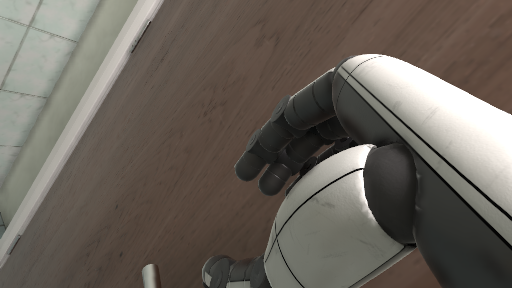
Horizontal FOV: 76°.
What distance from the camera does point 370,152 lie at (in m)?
0.111

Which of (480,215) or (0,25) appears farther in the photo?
(0,25)

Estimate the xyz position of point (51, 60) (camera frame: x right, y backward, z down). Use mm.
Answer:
(-696, -1117, -284)

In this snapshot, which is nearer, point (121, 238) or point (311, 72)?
point (311, 72)

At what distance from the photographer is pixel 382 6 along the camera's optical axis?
0.300 meters

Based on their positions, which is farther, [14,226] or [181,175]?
[14,226]

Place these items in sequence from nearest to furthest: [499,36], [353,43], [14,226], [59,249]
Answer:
[499,36]
[353,43]
[59,249]
[14,226]

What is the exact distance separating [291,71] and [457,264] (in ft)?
0.999

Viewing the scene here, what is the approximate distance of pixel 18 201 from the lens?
1277 mm

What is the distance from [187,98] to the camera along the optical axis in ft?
1.697

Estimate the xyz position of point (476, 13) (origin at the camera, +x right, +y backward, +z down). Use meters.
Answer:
(0.159, -0.237, -0.094)

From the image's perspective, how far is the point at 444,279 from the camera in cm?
8.1

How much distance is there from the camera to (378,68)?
5.28 inches

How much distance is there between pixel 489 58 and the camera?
222 mm

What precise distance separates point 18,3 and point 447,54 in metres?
1.132

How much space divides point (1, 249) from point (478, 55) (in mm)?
1347

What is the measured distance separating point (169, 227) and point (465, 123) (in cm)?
40.7

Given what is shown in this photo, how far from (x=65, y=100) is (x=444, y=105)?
1.279 m

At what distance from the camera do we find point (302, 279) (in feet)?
0.379

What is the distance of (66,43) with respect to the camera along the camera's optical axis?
1.107 metres

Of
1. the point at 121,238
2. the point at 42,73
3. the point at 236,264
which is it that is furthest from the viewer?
the point at 42,73

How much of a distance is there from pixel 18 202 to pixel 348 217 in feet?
5.010

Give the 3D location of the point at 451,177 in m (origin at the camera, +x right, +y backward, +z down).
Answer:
(0.049, -0.082, 0.008)
